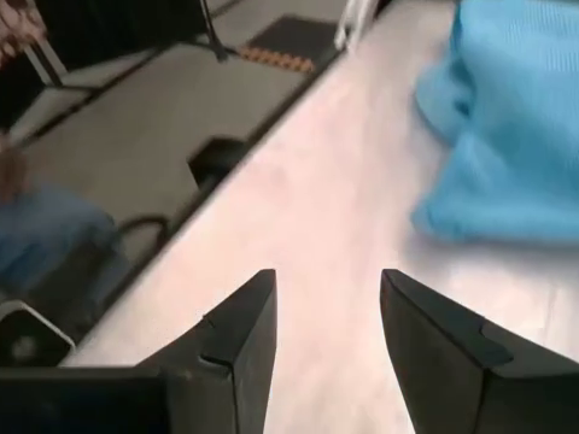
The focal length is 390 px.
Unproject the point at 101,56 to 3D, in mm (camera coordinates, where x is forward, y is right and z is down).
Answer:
(1716, -825, -709)

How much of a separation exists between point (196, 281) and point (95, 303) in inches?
1.92

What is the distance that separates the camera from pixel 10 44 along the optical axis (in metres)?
1.39

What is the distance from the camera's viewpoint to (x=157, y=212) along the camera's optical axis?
23.1cm

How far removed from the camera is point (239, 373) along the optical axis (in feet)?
0.21

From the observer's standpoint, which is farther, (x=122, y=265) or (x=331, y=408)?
(x=122, y=265)

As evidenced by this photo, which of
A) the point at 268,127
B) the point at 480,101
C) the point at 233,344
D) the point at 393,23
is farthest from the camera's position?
the point at 393,23

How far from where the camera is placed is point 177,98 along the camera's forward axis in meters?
1.60

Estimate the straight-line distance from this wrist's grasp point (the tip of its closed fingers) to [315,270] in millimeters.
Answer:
87

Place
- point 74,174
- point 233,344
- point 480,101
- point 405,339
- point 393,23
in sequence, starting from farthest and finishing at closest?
point 74,174
point 393,23
point 480,101
point 405,339
point 233,344

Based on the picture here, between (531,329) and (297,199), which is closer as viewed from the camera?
(531,329)

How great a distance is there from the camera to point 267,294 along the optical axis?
0.289 ft

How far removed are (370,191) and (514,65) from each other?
9.5 cm

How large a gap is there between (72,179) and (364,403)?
55.73 inches

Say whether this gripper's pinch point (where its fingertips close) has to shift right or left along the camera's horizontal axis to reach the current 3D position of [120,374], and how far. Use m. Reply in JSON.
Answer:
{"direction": "left", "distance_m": 0.027}

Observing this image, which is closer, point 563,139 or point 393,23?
point 563,139

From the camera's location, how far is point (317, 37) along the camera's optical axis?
179.5cm

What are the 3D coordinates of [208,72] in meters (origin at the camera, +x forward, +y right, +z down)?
(1.704, -0.355, -0.629)

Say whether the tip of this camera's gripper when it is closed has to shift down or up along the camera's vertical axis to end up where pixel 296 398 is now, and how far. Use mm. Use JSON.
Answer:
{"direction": "down", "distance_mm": 55}

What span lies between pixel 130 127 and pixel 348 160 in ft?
4.74

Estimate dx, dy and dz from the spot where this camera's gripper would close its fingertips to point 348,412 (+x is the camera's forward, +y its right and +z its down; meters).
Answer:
(0.044, 0.011, 0.058)

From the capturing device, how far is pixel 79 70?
1721 millimetres

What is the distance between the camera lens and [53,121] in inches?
62.08

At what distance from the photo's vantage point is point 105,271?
0.20 meters

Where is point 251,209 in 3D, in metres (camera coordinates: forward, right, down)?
(0.227, -0.022, -0.005)

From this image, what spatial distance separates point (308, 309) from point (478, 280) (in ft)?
0.27

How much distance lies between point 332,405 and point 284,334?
3.7cm
